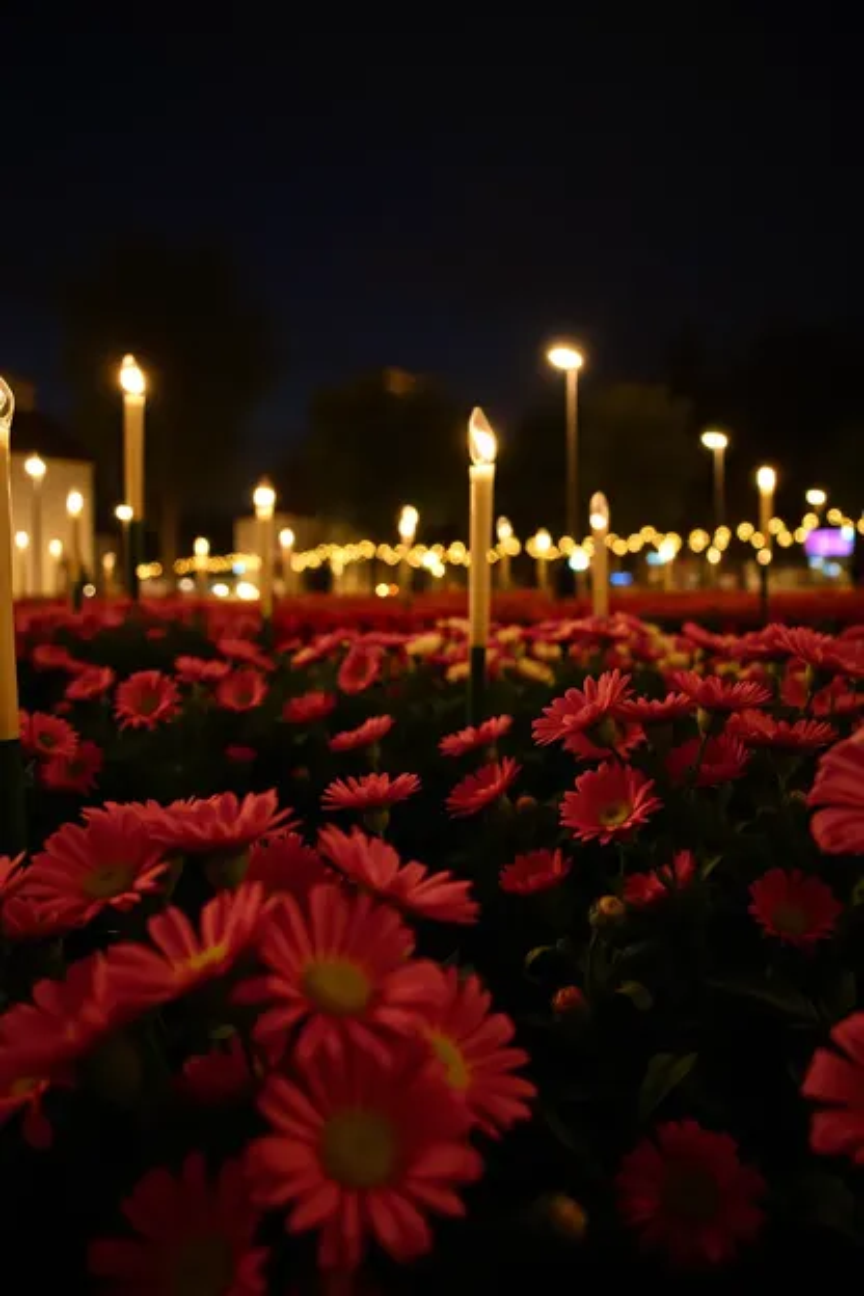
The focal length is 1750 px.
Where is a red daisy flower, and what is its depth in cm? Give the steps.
Pixel: (364, 1153)
Endpoints: (248, 1159), (474, 1151)
Span in the image = sqrt((474 - 248)^2 + (1159 - 1151)^2) = 226 px
True span: about 6.4 cm
Distance = focal length * true span / span in the image = 1750 * 6.4 / 226 = 49.6 cm
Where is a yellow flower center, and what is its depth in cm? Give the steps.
Pixel: (360, 1149)
Endpoints: (339, 1112), (376, 1186)
Span in the image = sqrt((376 - 339)^2 + (1186 - 1112)^2) = 83 px
True span: about 2.4 cm
Distance = focal length * true span / span in the image = 1750 * 2.4 / 83 = 50.6 cm
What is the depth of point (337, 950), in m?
0.549
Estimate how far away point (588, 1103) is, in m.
0.731
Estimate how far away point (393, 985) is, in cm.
52.9
